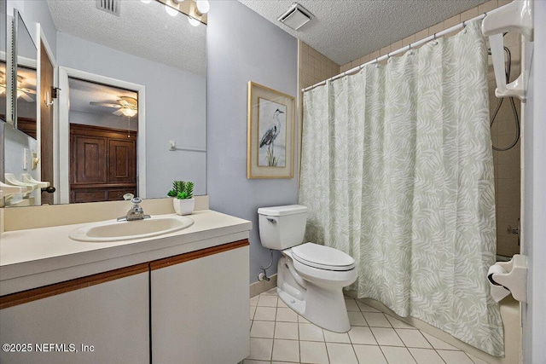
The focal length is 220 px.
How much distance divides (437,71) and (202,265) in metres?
1.68

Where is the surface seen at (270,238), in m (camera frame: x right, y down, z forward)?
(-0.02, 0.45, 1.77)

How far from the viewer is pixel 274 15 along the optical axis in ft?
5.95

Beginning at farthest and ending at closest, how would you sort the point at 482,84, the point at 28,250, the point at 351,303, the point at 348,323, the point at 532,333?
the point at 351,303 > the point at 348,323 > the point at 482,84 > the point at 28,250 > the point at 532,333

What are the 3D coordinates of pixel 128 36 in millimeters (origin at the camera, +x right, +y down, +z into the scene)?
(-805, -812, 1239)

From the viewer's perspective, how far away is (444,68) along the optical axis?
1.31m

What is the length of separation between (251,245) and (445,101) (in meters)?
1.65

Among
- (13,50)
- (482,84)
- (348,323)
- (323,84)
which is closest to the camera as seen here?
(13,50)

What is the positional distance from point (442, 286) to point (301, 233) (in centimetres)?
96

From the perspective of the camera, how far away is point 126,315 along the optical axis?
79 cm

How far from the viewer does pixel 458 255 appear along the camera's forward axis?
4.10 ft

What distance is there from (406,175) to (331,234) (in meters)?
0.78

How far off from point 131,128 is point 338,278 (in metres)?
1.50

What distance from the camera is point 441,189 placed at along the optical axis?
4.31ft

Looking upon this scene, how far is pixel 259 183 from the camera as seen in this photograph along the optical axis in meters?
1.89

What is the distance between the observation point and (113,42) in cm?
119

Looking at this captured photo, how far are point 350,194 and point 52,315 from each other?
1.74m

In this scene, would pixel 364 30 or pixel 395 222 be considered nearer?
pixel 395 222

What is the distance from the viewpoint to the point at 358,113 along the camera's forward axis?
5.63 ft

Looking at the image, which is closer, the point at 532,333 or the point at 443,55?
the point at 532,333

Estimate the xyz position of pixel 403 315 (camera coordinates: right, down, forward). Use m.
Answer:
(0.86, 0.88, 1.47)

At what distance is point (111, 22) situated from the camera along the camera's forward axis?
1186mm

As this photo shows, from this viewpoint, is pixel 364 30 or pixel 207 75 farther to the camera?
pixel 364 30
